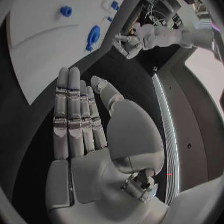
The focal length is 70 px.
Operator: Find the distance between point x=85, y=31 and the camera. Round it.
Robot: 14 centimetres
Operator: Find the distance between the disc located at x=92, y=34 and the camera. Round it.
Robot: 17 centimetres
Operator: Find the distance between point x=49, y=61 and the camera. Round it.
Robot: 10 centimetres
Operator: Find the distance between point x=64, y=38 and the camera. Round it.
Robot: 10 centimetres
